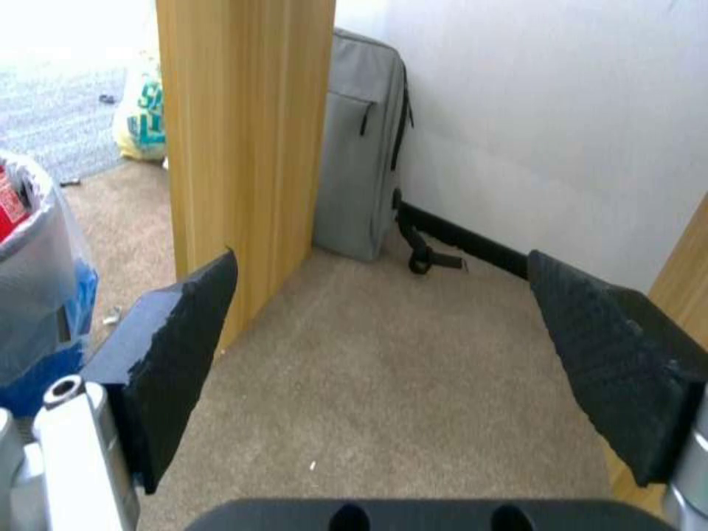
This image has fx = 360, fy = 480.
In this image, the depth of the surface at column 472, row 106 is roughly 0.88 m.
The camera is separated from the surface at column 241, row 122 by 0.50 m.
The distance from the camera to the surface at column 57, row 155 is 0.95 m.
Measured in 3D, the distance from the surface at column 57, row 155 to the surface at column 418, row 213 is 0.98 m.
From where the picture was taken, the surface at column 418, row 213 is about 1.01 m away.
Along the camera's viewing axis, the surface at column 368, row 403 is 0.61 m out.
